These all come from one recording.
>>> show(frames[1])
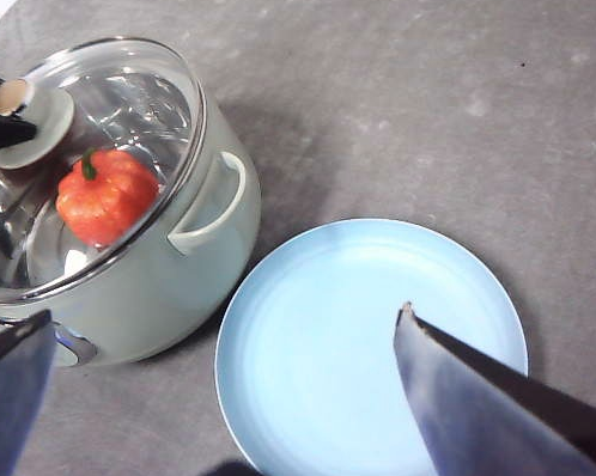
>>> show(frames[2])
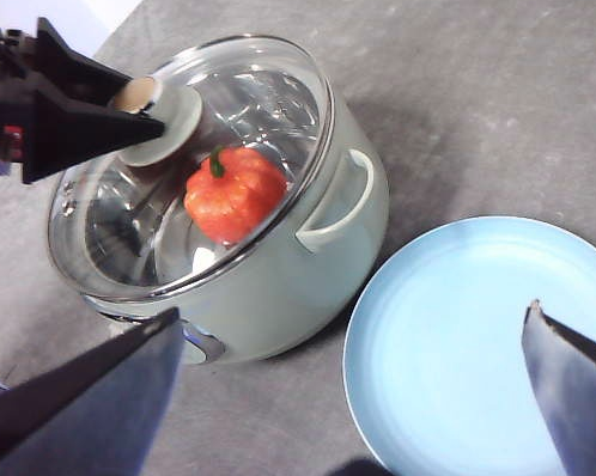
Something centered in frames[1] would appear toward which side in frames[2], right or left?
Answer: right
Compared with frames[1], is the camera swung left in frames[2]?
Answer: yes
